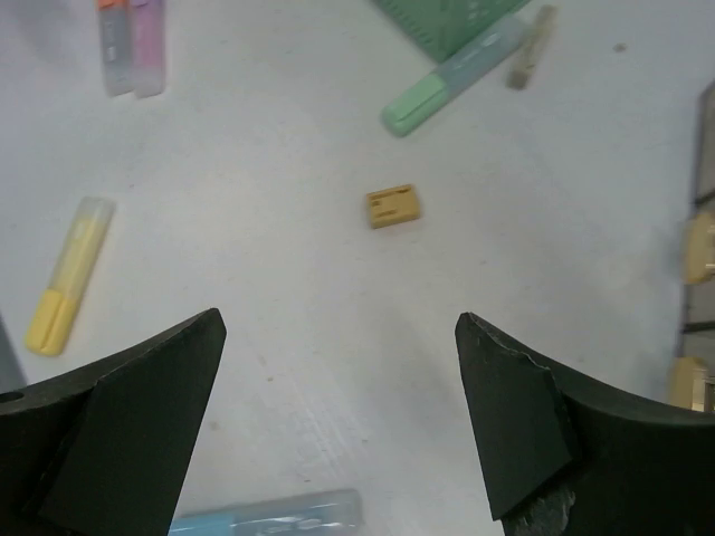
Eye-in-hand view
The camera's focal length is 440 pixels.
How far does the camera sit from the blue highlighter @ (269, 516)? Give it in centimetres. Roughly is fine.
About 26 cm
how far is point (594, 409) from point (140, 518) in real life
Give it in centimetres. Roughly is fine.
About 10 cm
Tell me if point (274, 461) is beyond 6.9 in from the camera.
Yep
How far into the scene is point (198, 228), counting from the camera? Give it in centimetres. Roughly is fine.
About 32 cm
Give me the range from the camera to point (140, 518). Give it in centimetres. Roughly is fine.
About 10 cm
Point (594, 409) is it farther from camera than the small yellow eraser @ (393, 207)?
Nope
